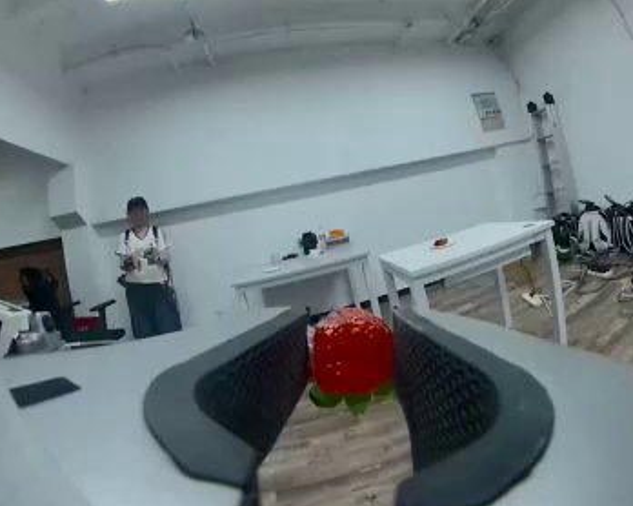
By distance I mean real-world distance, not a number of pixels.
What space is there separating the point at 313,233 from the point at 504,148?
275.4 centimetres

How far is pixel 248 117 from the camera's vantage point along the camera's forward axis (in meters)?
2.671

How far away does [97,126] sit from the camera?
2554 mm

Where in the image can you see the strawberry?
(353, 355)

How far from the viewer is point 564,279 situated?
191.4 cm

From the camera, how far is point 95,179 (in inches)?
103.71

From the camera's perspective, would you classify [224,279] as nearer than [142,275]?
No

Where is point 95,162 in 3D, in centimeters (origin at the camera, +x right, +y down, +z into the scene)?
(-253.2, -83.7, 260.9)

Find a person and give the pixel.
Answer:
(144,273)

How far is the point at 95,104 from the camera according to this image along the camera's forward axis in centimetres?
251.5

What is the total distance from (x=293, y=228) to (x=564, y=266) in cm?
278.0

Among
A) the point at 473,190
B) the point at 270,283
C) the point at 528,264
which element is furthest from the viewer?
the point at 473,190

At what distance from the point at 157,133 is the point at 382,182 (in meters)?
2.568

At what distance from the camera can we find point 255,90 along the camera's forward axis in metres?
2.634

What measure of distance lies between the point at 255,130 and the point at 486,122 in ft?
9.544

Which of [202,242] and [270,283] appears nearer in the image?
[270,283]

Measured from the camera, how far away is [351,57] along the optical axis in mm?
2646

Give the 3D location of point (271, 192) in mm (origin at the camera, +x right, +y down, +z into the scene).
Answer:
(-479, -626, 2857)

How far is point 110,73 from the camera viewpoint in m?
2.353
